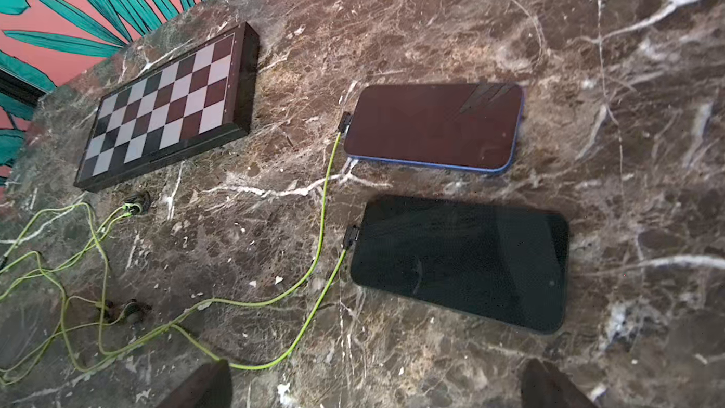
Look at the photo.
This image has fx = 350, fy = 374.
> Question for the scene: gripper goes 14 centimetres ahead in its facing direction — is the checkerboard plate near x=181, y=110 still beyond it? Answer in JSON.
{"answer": true}
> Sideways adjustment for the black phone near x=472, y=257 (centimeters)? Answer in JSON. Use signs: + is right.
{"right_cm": 6.6}
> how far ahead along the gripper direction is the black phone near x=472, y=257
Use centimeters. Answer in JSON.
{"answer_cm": 12.7}
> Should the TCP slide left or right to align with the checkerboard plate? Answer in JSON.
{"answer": "left"}
